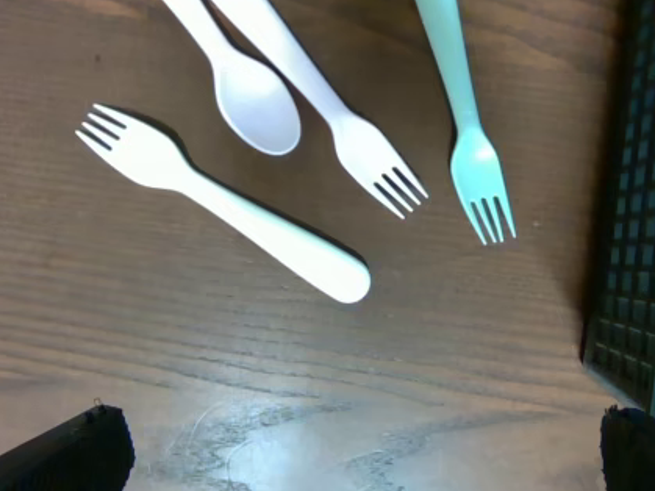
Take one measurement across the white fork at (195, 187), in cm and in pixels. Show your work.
True size ≈ 15.8 cm
Edges: (88, 119), (363, 294)
Size in the image = sqrt((363 - 88)^2 + (294 - 119)^2) = 326 px
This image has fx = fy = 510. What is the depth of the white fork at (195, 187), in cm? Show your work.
Distance = focal length * true size / size in the image = 510 * 15.8 / 326 = 24.7 cm
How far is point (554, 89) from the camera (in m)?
0.27
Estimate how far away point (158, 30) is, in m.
0.25
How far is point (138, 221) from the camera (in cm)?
24.6
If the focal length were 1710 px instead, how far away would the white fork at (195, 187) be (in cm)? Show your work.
Distance = focal length * true size / size in the image = 1710 * 15.8 / 326 = 82.9 cm
